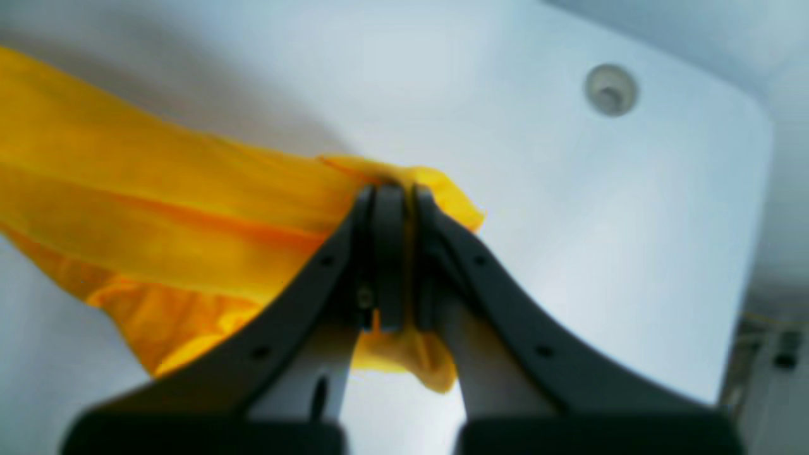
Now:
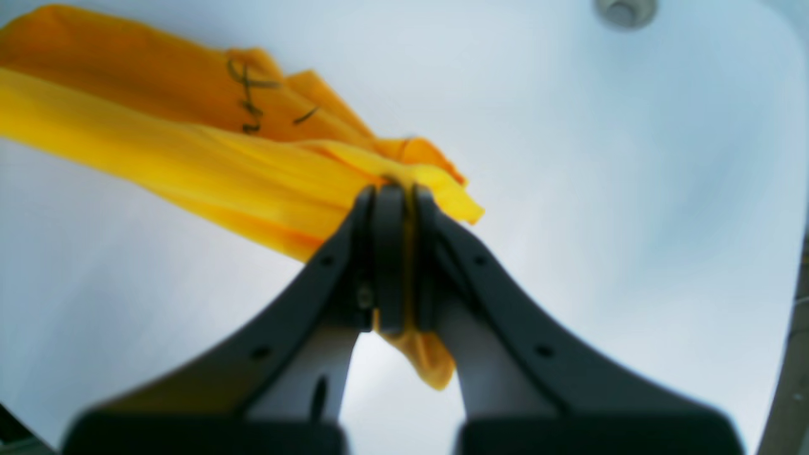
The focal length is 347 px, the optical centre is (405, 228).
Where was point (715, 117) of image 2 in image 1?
[676, 208]
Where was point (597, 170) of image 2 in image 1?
[580, 250]
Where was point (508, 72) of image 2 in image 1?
[504, 153]
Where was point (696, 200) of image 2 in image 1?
[661, 281]
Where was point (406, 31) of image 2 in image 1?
[412, 105]
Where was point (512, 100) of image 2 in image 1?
[508, 180]
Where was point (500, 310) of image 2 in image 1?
on the gripper
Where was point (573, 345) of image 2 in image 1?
on the gripper
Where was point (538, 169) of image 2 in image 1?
[529, 246]
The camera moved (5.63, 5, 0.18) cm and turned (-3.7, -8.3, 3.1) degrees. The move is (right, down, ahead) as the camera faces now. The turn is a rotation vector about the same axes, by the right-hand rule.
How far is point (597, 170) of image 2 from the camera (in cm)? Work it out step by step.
Match in image 1: (580, 250)
Lens distortion: small
Corrected for the turn = (580, 250) rotated by (3.7, 8.3, -3.1) degrees = (649, 217)
Parallax in x = 649 - 597 = 52 px
Pixels from centre = 649 - 405 = 244 px
Depth = (focal length · move right - pixels from centre · move ahead) / parallax = (347 · 5.63 - 244 · 0.18) / 52 = (1953.61 - 43.92) / 52 = 1909.69 / 52 = 36.7 cm
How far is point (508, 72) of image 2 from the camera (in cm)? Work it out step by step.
Match in image 1: (504, 153)
Lens distortion: small
Corrected for the turn = (504, 153) rotated by (3.7, 8.3, -3.1) degrees = (558, 117)
Parallax in x = 558 - 508 = 50 px
Pixels from centre = 558 - 405 = 153 px
Depth = (focal length · move right - pixels from centre · move ahead) / parallax = (347 · 5.63 - 153 · 0.18) / 50 = (1953.61 - 27.54) / 50 = 1926.07 / 50 = 38.5 cm
